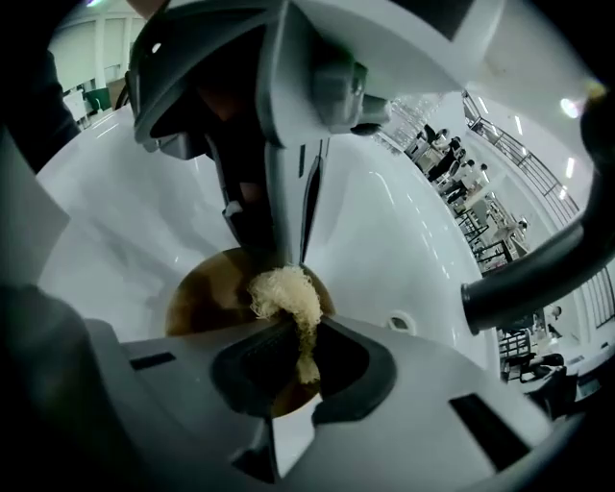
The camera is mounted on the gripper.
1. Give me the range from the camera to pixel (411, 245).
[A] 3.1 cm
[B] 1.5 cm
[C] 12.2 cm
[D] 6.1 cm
C
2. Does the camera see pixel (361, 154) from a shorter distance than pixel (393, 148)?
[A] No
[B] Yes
B
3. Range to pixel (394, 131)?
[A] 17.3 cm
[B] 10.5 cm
A
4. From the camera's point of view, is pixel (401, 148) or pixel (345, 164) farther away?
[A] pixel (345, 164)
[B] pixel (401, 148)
B
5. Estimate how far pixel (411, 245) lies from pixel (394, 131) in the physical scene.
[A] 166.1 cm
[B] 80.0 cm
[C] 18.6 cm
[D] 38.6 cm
C
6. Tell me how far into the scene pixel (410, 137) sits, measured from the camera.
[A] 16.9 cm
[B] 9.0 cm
A
